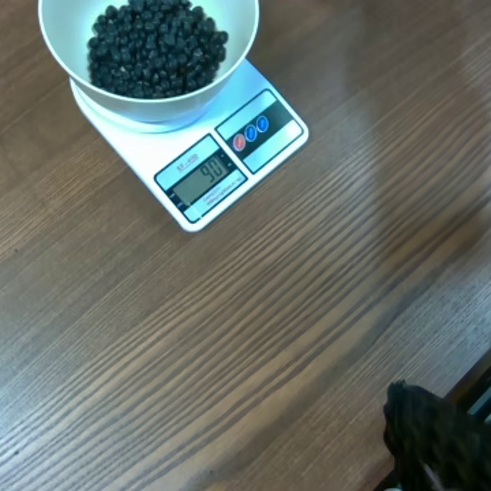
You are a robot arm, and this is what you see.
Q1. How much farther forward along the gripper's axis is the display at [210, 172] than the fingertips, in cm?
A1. I'd say 31.3 centimetres.

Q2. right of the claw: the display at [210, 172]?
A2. Yes

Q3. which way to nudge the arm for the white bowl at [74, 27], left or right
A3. Confirmed: left.

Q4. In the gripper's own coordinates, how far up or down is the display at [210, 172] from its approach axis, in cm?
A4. Go 4.2 centimetres down.

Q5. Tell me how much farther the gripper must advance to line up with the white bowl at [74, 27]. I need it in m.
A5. It's 0.348 metres.

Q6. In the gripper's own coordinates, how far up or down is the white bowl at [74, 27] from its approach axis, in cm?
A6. It's 7.5 centimetres up in the gripper's frame.

